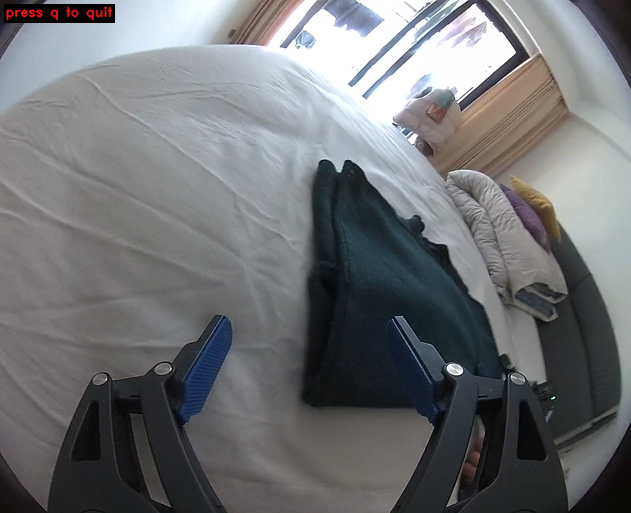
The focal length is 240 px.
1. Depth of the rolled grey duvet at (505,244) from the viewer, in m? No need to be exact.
0.93
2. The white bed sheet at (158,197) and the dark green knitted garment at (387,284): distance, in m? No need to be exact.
0.19
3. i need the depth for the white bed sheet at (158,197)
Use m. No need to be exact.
0.13
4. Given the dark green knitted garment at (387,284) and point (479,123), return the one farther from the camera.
point (479,123)
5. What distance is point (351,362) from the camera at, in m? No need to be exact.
0.15
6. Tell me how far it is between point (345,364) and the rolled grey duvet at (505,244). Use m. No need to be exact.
1.25
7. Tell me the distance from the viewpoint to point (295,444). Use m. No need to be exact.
0.11
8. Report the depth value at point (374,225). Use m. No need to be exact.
0.26
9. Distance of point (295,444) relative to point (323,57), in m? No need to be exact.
2.92
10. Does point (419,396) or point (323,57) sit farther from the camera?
point (323,57)
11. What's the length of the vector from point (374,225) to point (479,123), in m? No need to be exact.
2.70
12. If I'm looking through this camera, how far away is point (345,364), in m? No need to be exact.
0.15
